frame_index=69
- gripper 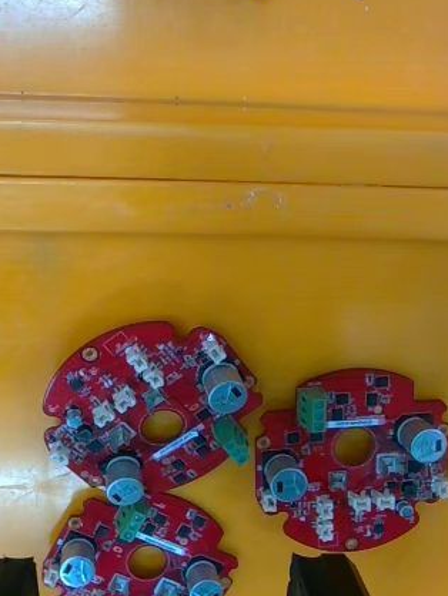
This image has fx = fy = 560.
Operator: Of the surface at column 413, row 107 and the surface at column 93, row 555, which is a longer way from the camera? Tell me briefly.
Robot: The surface at column 93, row 555, I'd say.
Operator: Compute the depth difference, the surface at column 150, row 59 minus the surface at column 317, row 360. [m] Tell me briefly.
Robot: Estimated -0.050 metres.
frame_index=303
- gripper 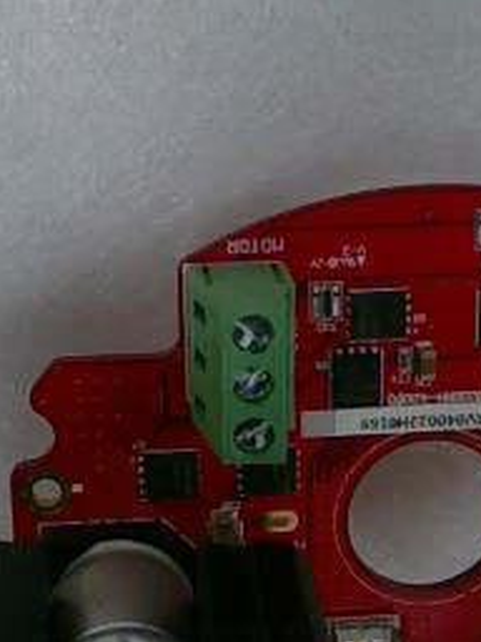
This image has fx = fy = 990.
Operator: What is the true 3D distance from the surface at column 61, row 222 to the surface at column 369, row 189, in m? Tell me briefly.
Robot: About 0.037 metres apart.
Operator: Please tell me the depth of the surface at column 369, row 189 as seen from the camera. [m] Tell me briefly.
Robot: Roughly 0.121 metres.
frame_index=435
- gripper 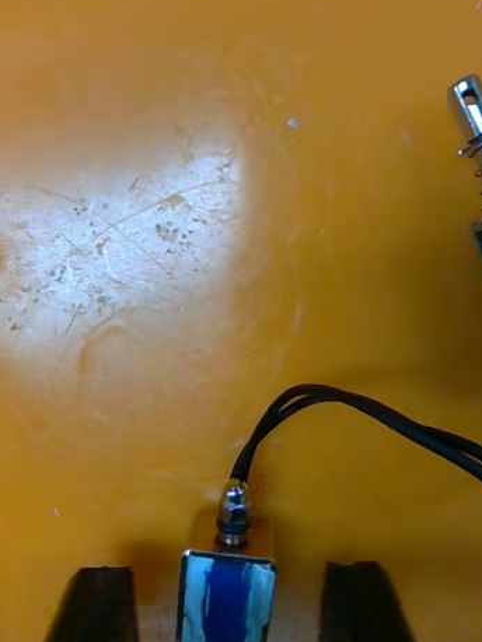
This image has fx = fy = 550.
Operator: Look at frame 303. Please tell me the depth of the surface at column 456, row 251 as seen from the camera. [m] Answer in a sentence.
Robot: I'd say 0.119 metres.
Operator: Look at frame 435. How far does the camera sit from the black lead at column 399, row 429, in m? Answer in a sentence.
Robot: Its depth is about 0.101 metres.
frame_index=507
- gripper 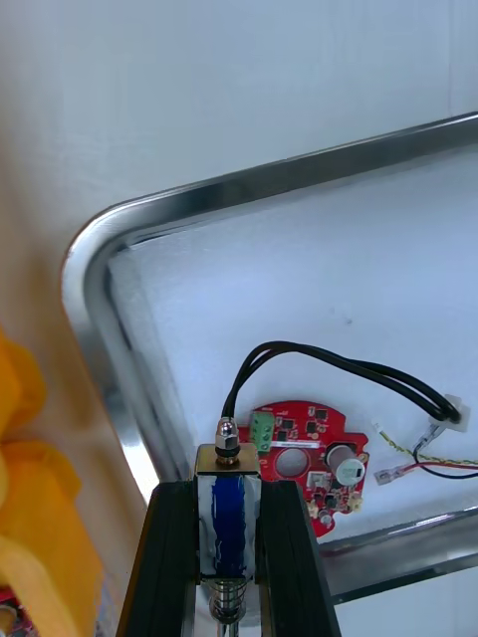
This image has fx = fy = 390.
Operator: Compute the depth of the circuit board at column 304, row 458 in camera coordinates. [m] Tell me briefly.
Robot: 0.221 metres, roughly.
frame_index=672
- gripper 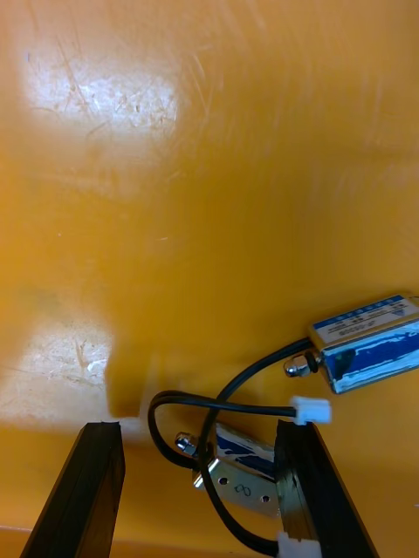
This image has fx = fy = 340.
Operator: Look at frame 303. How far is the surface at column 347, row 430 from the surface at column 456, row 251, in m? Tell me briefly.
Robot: Looks like 0.025 metres.
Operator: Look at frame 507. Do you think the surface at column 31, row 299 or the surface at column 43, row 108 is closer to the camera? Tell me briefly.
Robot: The surface at column 43, row 108, it seems.
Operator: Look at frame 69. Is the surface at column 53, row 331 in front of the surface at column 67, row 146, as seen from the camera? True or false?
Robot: False.
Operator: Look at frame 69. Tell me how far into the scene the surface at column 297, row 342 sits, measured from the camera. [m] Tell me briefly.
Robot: Approximately 0.248 metres.
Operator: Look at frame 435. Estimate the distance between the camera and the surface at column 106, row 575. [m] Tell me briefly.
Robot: Maybe 0.094 metres.
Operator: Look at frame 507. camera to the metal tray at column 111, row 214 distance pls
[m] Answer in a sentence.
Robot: It's roughly 0.150 metres from the lens.
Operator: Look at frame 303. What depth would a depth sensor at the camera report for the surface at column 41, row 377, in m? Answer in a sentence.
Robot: It's roughly 0.119 metres from the lens.
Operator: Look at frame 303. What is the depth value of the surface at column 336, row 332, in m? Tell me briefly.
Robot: 0.120 metres or so.
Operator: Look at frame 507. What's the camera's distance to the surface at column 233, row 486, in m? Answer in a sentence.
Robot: It's roughly 0.091 metres from the lens.
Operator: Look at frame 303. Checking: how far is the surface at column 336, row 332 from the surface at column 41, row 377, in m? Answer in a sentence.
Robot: I get 0.035 metres.
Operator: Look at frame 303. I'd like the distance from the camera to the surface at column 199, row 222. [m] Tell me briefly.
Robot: Close to 0.117 metres.
